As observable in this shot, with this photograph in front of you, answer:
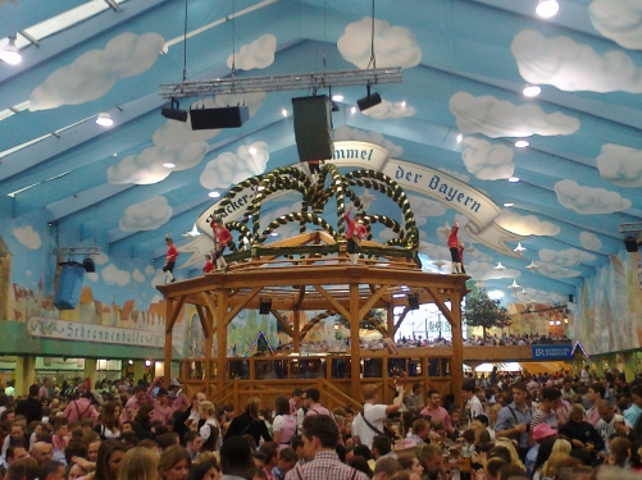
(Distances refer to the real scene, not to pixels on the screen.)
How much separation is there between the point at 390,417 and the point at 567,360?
23.4 metres

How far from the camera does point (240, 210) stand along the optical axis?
20.0 m

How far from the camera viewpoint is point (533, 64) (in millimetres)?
13058

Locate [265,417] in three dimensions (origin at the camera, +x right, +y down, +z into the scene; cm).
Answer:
(-80, 260, 1056)

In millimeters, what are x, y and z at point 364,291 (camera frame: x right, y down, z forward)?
(1384, 1620, 22701)

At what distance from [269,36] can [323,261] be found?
5.83 meters

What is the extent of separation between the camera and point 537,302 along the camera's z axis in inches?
1569

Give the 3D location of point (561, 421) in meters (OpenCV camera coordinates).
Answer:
(2.44, 1.84, 7.22)

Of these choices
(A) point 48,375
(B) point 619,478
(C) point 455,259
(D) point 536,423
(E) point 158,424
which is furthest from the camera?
(A) point 48,375

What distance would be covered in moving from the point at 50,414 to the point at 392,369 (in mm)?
6421

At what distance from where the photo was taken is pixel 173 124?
63.7 feet

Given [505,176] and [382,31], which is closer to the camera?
[382,31]

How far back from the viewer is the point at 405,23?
14374 mm

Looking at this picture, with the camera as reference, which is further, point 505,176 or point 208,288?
point 505,176

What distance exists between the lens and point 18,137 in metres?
16.6

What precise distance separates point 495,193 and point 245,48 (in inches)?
426

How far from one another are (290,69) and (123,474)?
1711 centimetres

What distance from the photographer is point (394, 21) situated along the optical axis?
14427 millimetres

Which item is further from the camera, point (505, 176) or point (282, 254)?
point (505, 176)

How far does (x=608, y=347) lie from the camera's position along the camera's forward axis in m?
27.9

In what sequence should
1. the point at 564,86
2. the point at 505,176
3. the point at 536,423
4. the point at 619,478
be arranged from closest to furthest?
the point at 619,478 → the point at 536,423 → the point at 564,86 → the point at 505,176

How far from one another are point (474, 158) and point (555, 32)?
760 centimetres

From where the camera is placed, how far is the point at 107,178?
68.7 feet
